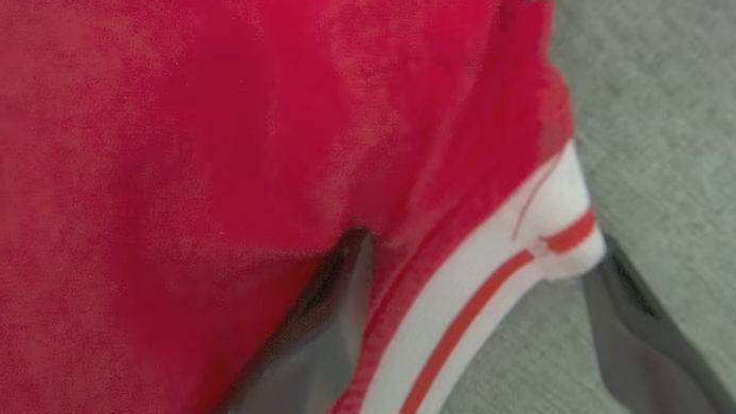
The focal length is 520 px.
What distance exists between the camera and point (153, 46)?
0.286ft

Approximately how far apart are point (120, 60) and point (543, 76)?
6.7 centimetres

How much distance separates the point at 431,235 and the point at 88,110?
6.0 cm

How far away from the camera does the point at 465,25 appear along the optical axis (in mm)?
81

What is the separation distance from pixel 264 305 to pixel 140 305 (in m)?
0.023

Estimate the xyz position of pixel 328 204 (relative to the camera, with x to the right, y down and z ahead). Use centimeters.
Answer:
(-0.6, 0.0, 9.5)

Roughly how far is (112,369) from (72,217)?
32mm

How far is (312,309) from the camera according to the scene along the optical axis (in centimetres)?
8.8

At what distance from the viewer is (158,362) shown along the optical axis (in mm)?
110

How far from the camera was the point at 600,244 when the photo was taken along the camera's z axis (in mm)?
89

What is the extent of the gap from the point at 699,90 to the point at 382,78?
5.6 centimetres

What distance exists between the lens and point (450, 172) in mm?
91

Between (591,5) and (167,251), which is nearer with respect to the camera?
(591,5)

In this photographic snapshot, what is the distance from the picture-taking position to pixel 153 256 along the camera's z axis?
0.101 metres

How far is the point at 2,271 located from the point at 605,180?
0.110 meters

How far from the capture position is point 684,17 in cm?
7.9

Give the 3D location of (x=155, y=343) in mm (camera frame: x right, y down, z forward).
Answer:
(-41, 27, 109)

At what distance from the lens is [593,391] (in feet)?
0.349

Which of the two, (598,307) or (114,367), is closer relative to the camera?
(598,307)

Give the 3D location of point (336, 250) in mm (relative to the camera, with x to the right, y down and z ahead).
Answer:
(-5, 8, 97)
